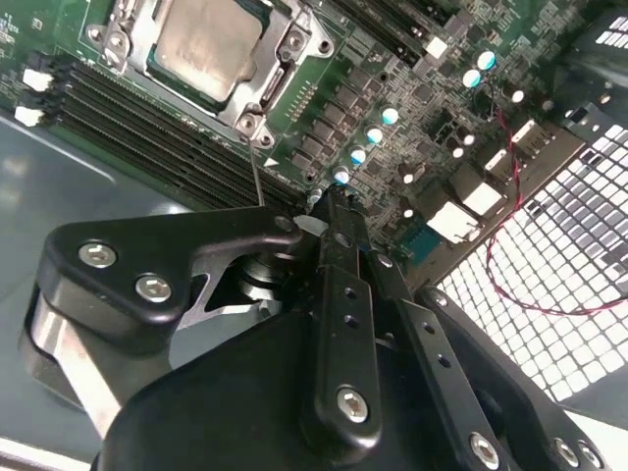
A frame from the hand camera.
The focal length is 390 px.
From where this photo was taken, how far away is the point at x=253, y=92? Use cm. I'd say 18.9 cm.
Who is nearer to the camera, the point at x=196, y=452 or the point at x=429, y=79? the point at x=196, y=452
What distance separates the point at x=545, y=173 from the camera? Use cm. Around 18.1 cm.
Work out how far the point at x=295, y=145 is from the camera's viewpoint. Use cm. About 21.1 cm from the camera.
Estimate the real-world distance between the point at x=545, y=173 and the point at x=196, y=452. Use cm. Around 18.9 cm.
